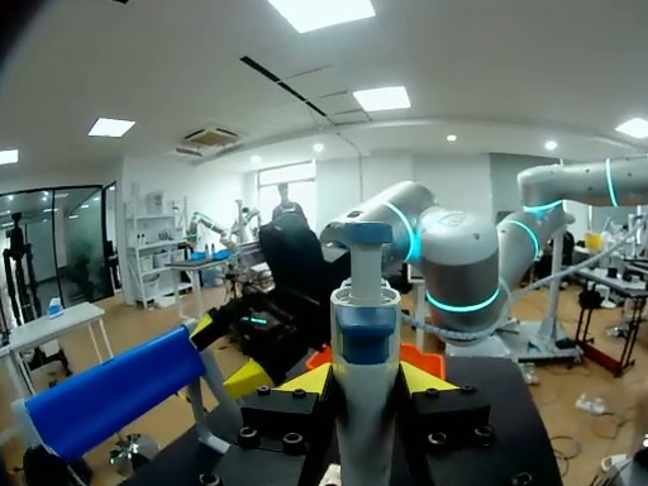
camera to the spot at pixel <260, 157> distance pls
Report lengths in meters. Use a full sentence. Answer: In this image, the depth of the spot at pixel <260, 157> is roughly 5.068 meters.
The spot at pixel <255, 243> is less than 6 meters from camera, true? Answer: Yes.
